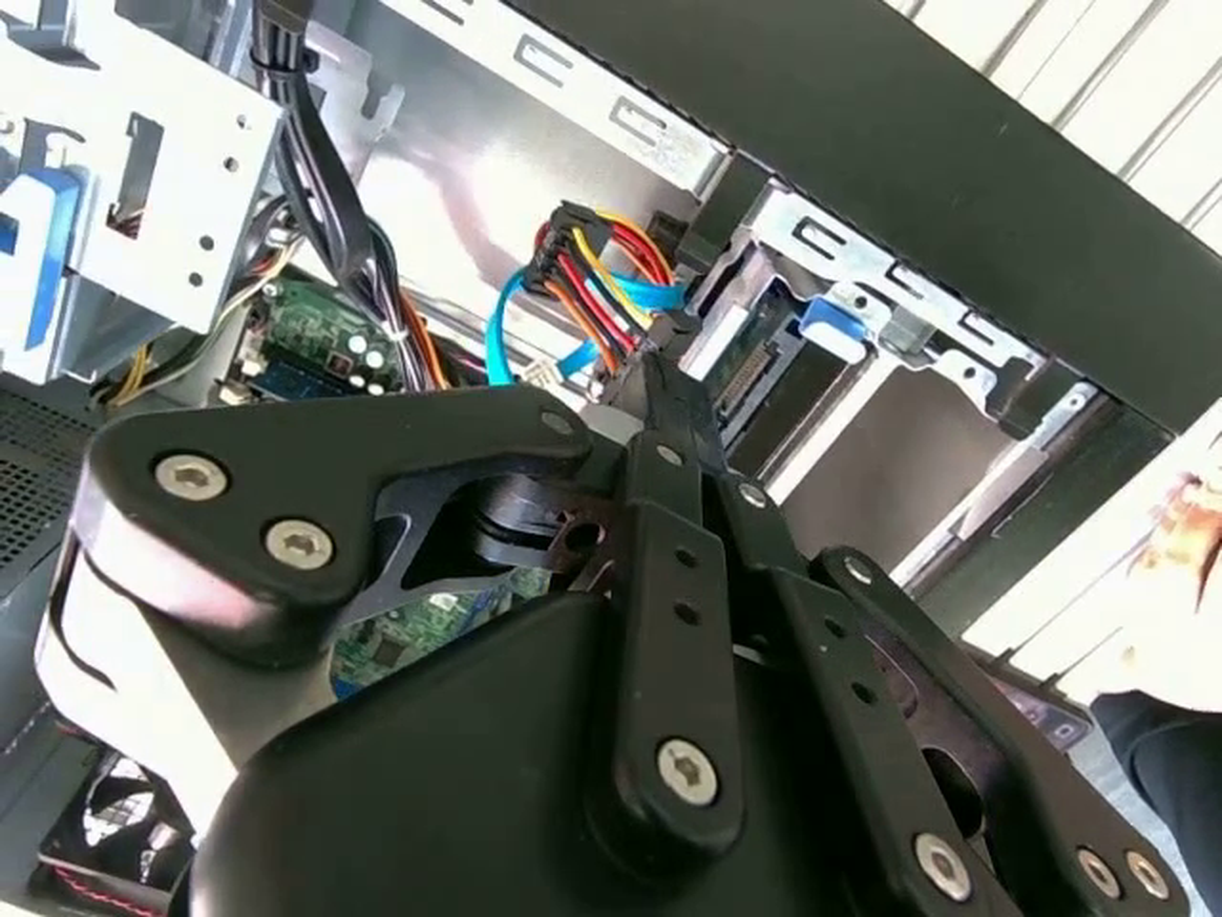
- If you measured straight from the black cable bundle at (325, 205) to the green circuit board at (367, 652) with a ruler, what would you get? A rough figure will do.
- approx. 12 inches
